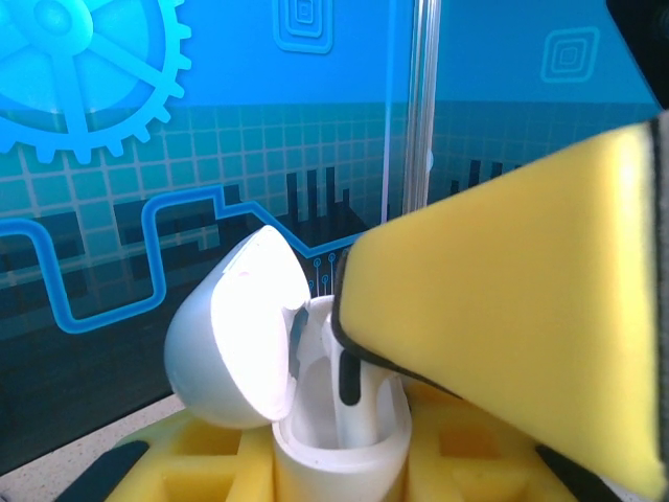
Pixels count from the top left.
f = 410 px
- What's the camera's distance to the white charging case near 339,445 in millimeters? No need to be exact.
- approximately 60 millimetres
- Does the earbud near 355,392 lie farther from the camera than pixel 108,190? Reply YES or NO.
- NO
- Need depth of pixel 74,213 from the camera. [millimeters] No need to be exact.
- approximately 463 millimetres
- Do you think pixel 49,46 or pixel 301,309 is closer to the camera?
- pixel 301,309
